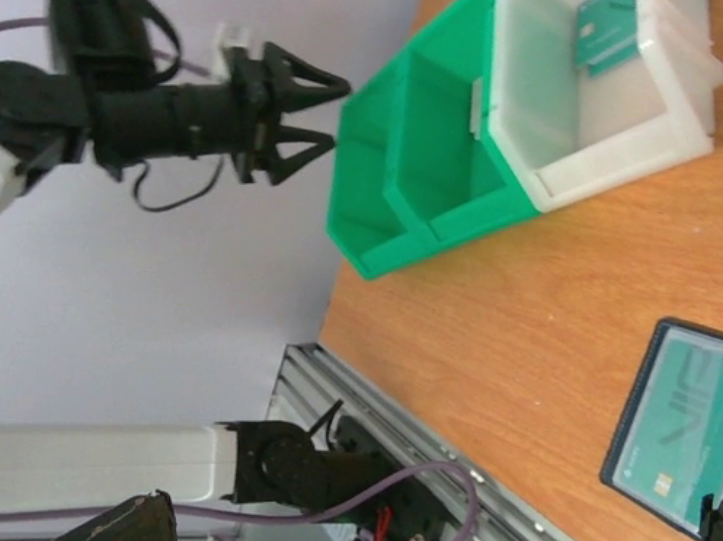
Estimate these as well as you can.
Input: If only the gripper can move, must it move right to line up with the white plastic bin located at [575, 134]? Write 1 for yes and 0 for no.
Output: 1
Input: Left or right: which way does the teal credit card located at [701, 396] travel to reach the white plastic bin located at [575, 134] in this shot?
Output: left
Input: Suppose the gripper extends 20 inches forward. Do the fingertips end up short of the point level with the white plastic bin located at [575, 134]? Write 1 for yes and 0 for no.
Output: 0
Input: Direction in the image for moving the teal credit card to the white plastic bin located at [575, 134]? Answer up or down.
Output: up
